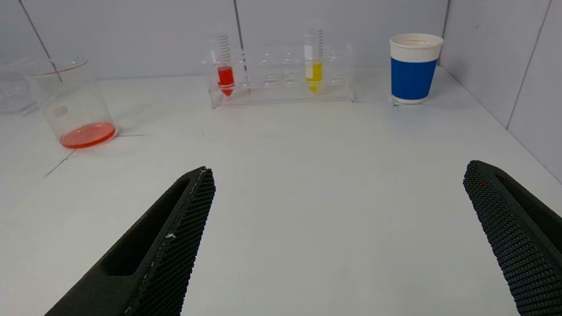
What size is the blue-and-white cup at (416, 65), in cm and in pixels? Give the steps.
True size ~ 11.0 cm
Endpoints: (416, 33), (416, 103)
Apparent size = 103 - 33 = 70 px
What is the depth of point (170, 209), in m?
0.10
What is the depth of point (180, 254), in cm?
9.4
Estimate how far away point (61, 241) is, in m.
0.31
